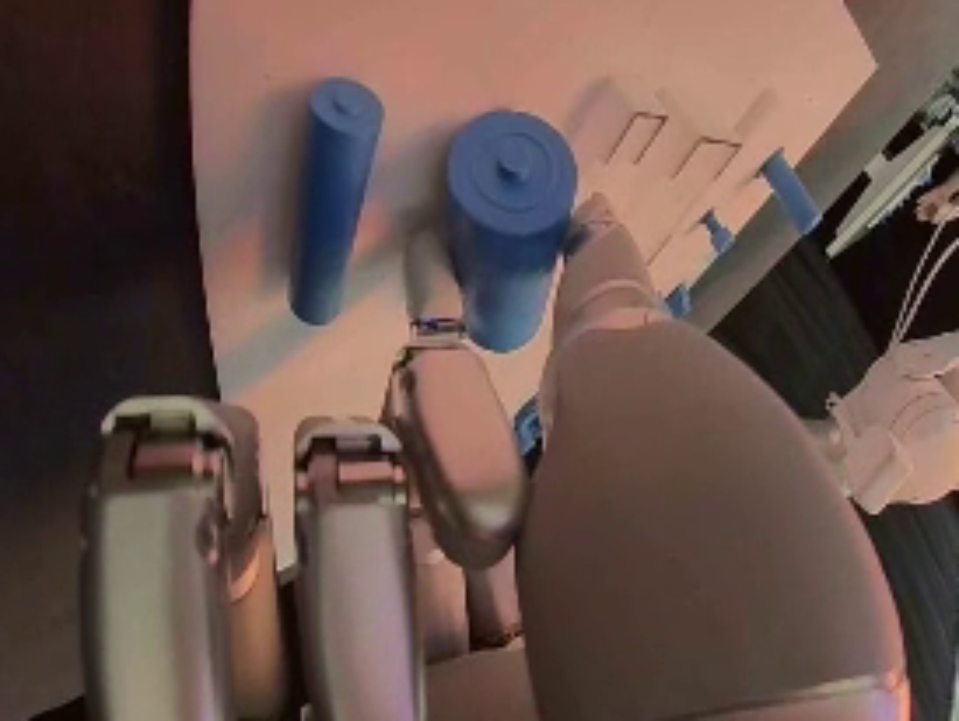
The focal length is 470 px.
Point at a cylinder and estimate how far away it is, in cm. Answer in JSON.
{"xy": [344, 124], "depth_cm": 7.4}
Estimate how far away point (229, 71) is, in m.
0.07
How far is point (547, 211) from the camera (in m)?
0.11
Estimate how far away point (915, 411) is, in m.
0.31
